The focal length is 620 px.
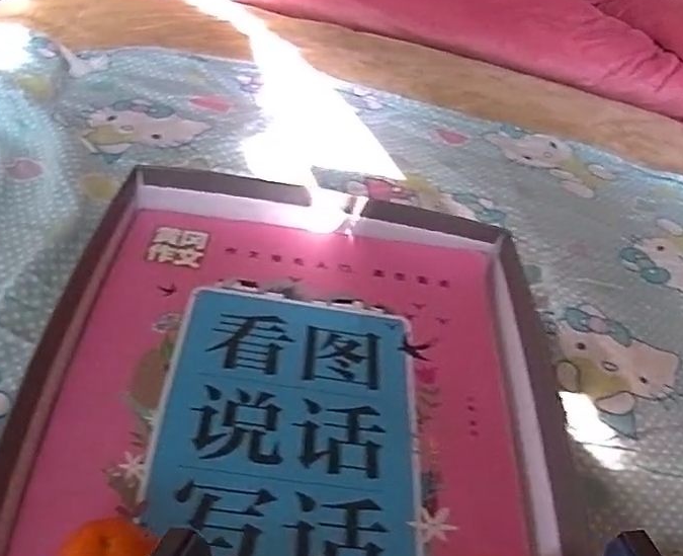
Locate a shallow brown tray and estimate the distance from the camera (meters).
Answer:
[22, 450], 0.217 meters

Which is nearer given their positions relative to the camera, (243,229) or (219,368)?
(219,368)

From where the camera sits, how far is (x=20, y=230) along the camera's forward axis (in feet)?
1.081

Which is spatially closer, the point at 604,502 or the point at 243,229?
the point at 604,502

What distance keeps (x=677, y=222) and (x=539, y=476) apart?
364 mm

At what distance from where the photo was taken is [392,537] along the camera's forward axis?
0.230 m

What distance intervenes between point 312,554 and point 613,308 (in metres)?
0.277

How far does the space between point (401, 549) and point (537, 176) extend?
14.72 inches

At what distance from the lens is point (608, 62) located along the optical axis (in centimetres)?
73.1

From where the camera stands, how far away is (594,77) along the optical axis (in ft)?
2.410

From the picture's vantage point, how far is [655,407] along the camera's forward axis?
1.062 ft

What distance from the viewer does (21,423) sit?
0.716 ft

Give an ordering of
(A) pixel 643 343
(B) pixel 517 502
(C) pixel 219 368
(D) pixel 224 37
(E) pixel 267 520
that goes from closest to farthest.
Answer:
(E) pixel 267 520 < (B) pixel 517 502 < (C) pixel 219 368 < (A) pixel 643 343 < (D) pixel 224 37

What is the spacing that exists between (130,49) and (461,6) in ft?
1.346

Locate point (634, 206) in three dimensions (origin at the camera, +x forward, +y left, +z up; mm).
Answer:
(512, -258, 71)

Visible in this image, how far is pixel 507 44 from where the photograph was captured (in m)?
0.727

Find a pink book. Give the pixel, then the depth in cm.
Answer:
(285, 389), 27.8 cm

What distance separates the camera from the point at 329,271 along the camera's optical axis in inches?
13.60

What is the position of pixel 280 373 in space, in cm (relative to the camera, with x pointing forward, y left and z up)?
(28.5, 2.8, -4.3)
